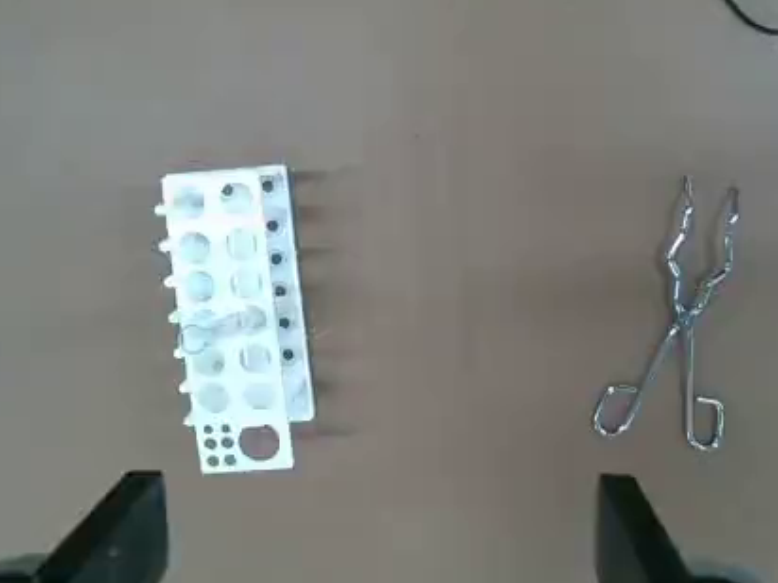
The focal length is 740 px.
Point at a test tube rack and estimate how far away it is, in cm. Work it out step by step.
Pixel: (238, 321)
Endpoints: (220, 169), (254, 469)
Apparent span = √((254 - 220)² + (469 - 169)²) = 302 px
True span ≈ 22.4 cm
Distance from the camera = focal length · true span / apparent span = 740 · 22.4 / 302 = 54.9 cm
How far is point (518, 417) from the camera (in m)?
0.636
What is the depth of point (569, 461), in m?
0.641
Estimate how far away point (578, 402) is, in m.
0.632
